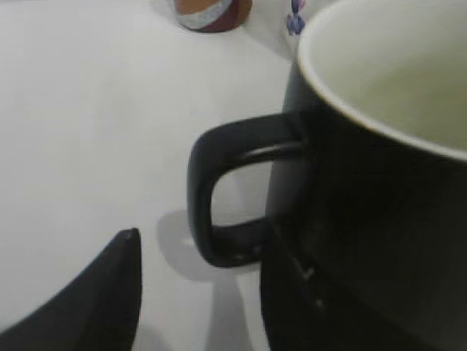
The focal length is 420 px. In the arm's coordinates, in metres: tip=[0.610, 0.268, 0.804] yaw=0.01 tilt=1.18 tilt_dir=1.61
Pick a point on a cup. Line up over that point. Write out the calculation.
Cup: at (381, 178)
Spot straight below the gripper: (204, 315)
Error right in the image ≈ 0.041 m
Error up in the image ≈ -0.002 m
Image right, in the arm's axes = (cos(yaw), sin(yaw)) = (cos(0.01), sin(0.01)) = (1.000, 0.010)
Image up, in the arm's axes = (-sin(yaw), cos(yaw)) = (-0.010, 1.000)
Move = error right * image right + error up * image up = 0.041 * (1.000, 0.010) + (-0.002) * (-0.010, 1.000) = (0.041, -0.002) m
Target = tip + move = (0.610, 0.268) + (0.041, -0.002) = (0.651, 0.266) m
Distance to move = sqrt(0.041^2 + (-0.002)^2) = 0.041 m
Lined up before the move (within 0.02 m)? 0.041 >= 0.02, so no
